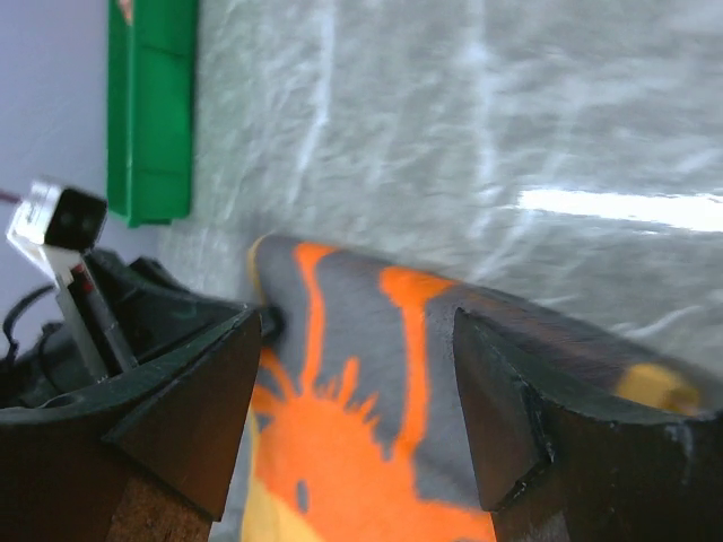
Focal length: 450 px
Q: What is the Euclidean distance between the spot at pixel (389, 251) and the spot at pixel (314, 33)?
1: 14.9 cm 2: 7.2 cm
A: 1
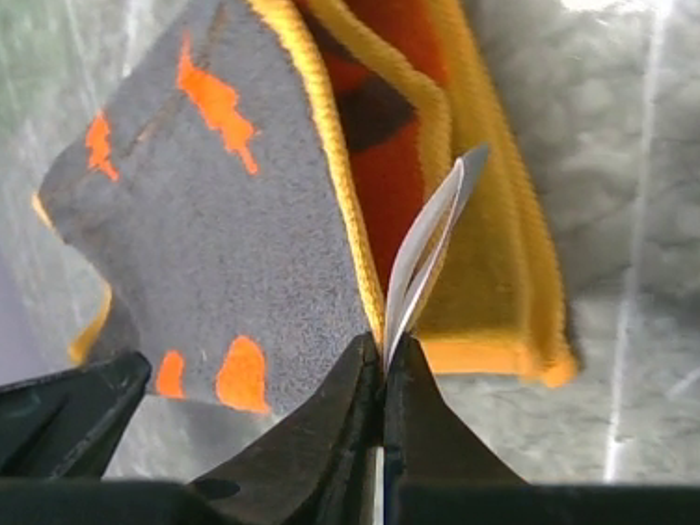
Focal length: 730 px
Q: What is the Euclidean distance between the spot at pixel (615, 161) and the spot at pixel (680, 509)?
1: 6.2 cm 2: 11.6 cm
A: 2
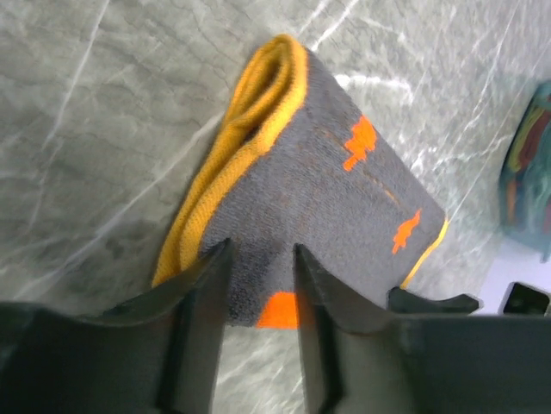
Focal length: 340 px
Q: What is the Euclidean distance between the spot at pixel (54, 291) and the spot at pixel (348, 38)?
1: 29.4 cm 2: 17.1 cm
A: 2
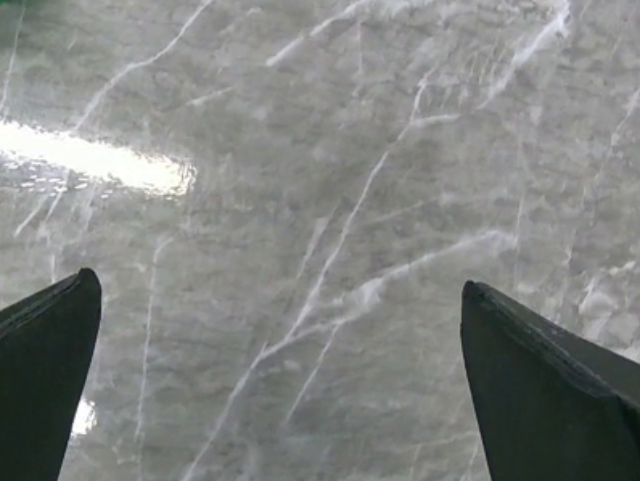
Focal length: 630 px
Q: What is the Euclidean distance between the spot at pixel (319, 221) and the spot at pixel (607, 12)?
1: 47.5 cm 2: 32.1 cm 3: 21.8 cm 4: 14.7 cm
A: 3
